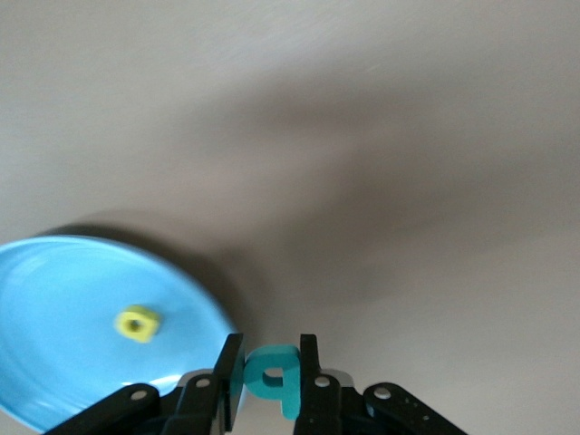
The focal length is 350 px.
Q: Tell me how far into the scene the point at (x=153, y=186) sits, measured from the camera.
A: Looks like 0.210 m.
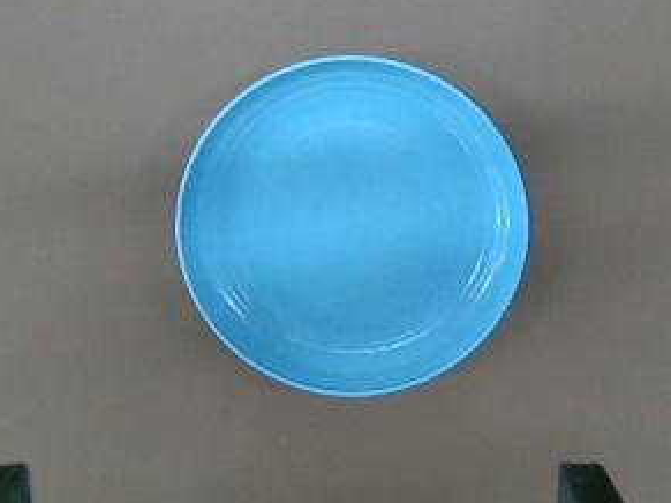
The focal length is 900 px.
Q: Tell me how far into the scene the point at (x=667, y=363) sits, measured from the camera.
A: Looks like 0.544 m.
